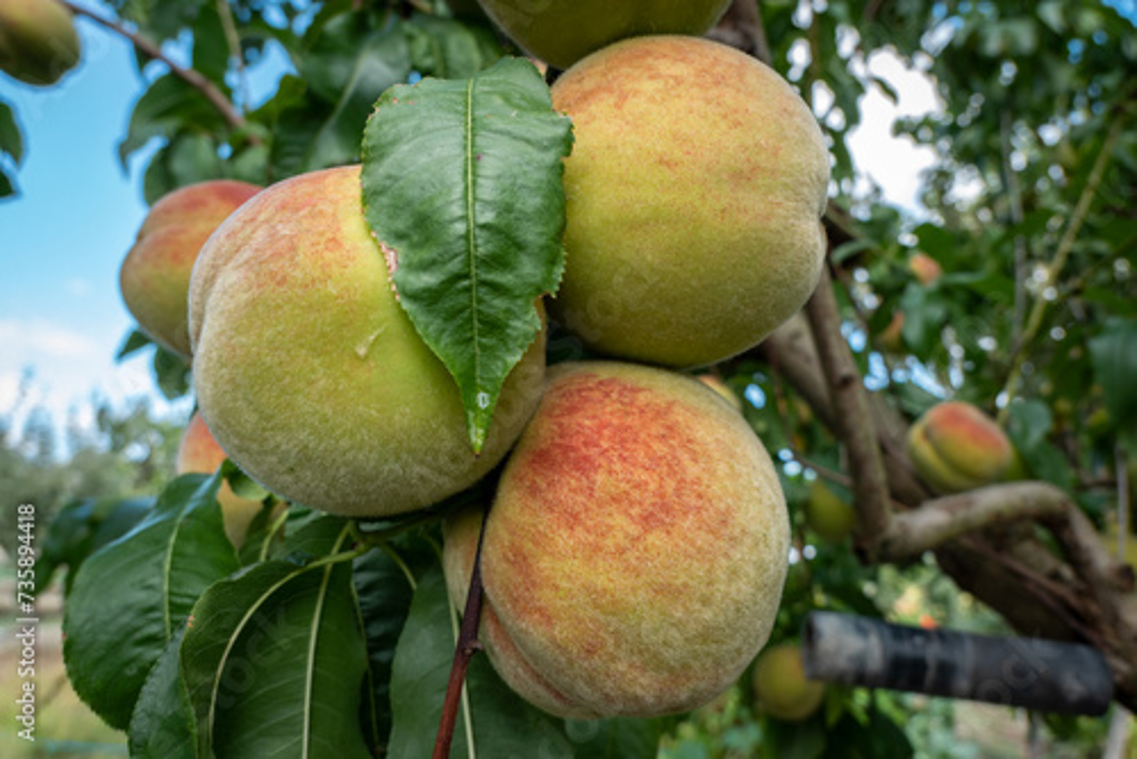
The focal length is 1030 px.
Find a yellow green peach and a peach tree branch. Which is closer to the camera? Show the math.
Yellow green peach: pixel (330, 362), depth ≈ 20.8 cm
Peach tree branch: pixel (851, 416), depth ≈ 41.1 cm
Depths: 20.8 < 41.1
Closer: yellow green peach
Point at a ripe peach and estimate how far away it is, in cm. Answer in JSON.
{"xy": [626, 544], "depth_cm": 21.5}
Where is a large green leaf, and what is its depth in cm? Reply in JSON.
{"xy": [469, 219], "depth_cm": 20.4}
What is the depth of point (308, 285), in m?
0.208
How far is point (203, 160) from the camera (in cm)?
50.1
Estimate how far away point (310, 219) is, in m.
0.215
